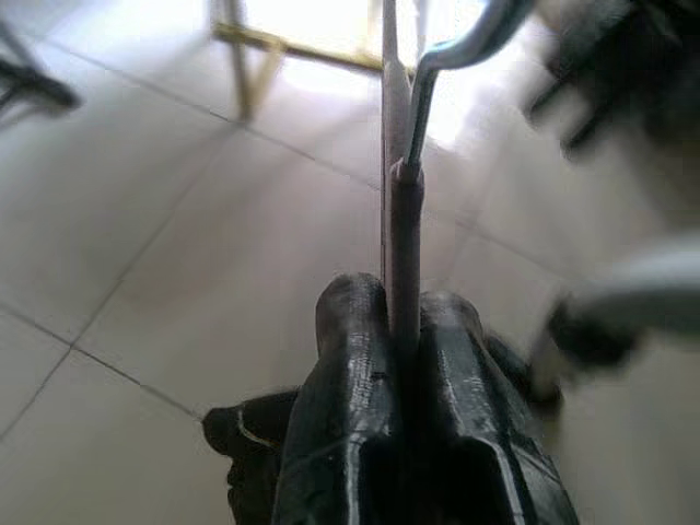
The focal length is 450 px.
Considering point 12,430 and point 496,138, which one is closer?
point 12,430

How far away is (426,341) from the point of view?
73 mm

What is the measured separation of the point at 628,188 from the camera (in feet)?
2.983

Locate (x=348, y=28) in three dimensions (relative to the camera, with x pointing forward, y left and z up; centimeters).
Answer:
(103.1, 1.1, 54.7)

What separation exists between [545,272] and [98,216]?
88.4cm

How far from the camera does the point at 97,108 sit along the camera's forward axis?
3.077ft

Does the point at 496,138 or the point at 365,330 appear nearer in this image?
the point at 365,330

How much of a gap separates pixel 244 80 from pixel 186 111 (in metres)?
0.139

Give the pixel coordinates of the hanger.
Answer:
(401, 235)

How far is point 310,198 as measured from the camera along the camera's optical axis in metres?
0.883

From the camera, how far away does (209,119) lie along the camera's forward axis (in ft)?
3.048

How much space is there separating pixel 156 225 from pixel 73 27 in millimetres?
554

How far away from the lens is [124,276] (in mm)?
840

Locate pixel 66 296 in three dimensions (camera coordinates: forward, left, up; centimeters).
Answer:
(82.3, 53.8, -6.6)

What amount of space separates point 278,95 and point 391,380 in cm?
98.4

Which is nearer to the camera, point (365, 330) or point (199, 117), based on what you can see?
point (365, 330)

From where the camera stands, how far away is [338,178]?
2.940ft

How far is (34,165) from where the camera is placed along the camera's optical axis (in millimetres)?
901
